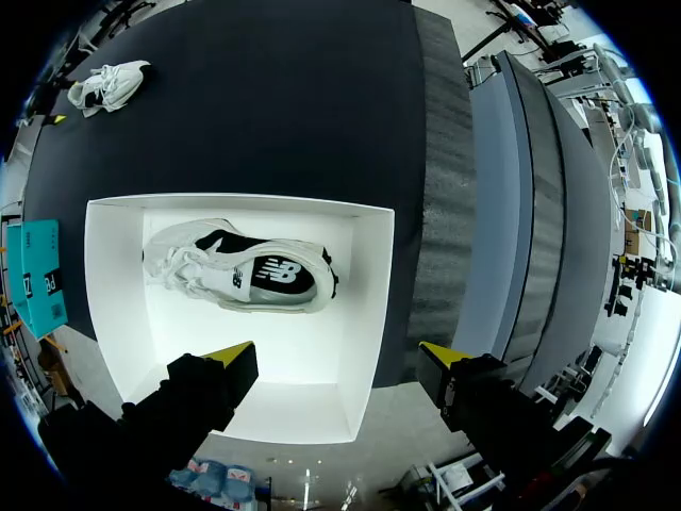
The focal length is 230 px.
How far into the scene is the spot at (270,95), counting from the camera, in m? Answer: 0.285
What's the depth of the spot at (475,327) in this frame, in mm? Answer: 497
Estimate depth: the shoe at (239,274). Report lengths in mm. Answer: 233
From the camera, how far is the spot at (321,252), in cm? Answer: 32.7
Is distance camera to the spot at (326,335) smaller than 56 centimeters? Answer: yes
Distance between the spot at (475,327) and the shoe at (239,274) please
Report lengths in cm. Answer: 56.2
